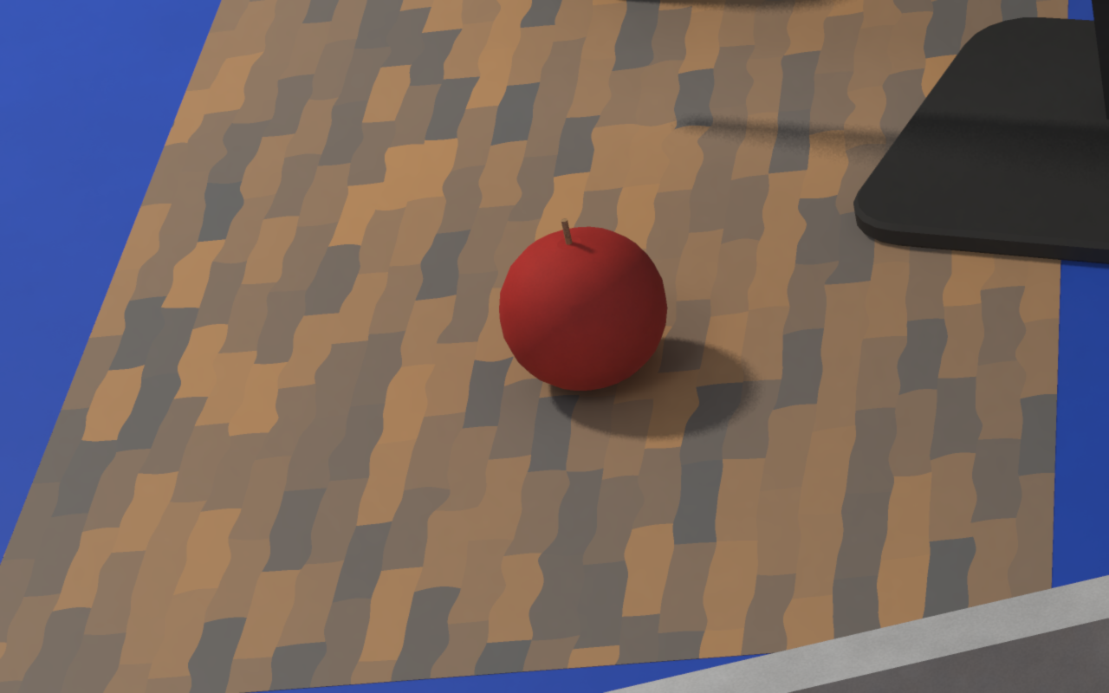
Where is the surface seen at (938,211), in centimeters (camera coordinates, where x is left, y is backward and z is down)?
(-15.1, -158.8, -5.3)

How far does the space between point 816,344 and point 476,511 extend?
0.152 meters

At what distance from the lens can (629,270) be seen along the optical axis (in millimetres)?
1516

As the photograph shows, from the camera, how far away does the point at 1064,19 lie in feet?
5.578

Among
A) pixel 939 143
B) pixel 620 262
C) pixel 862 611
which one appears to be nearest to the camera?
pixel 862 611

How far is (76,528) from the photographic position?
1529mm

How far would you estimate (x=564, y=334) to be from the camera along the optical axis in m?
1.509

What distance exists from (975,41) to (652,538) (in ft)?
1.130

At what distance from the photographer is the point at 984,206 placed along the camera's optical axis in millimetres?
1585

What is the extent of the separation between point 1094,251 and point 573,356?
0.679 ft

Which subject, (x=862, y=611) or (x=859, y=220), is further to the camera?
(x=859, y=220)

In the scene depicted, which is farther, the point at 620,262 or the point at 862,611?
the point at 620,262

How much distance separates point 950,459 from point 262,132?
1.415ft

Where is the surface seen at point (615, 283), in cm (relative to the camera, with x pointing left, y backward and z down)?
(-2.3, -151.1, -2.3)

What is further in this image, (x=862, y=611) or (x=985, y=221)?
(x=985, y=221)

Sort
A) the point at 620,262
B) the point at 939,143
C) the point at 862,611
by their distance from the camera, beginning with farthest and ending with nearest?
the point at 939,143 → the point at 620,262 → the point at 862,611

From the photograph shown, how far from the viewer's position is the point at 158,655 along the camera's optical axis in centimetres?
144.9

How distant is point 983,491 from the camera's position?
1440 mm

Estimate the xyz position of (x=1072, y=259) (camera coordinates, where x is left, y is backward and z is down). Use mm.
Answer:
(-199, -1556, -33)

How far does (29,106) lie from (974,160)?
46.0 centimetres

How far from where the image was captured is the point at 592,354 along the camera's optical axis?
4.961 ft

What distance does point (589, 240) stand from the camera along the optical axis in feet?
4.997

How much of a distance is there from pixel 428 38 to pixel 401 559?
40.5 centimetres
